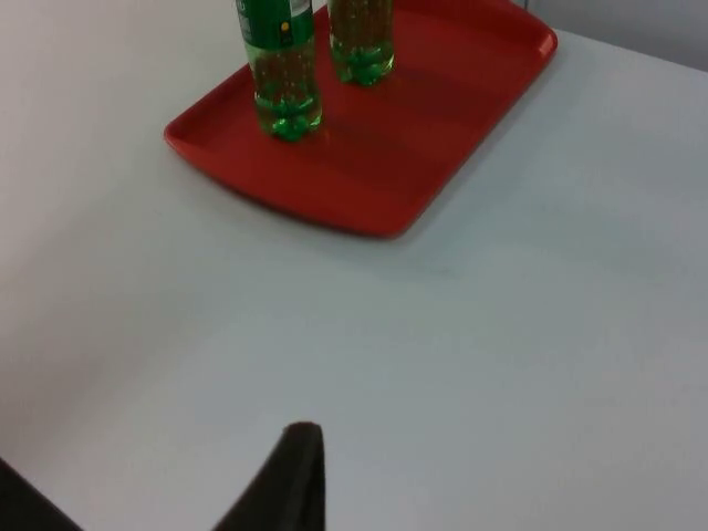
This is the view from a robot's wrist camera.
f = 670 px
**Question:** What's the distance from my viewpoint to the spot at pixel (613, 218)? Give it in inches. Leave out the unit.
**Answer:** 21.5

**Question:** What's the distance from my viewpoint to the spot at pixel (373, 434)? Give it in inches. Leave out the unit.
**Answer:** 16.9

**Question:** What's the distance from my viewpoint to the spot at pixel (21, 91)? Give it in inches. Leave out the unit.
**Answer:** 28.0

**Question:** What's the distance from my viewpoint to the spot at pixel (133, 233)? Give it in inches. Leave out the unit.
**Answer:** 22.1

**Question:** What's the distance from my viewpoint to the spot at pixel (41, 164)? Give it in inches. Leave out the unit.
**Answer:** 24.8

